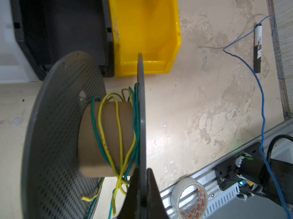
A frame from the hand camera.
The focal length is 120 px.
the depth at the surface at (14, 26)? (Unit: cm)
14.7cm

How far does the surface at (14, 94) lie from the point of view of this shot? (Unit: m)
0.211m

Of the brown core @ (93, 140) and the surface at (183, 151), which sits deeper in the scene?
The surface at (183, 151)

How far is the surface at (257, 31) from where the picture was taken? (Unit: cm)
39.5cm

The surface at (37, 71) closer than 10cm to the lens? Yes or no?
No

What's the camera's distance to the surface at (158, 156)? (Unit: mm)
305mm

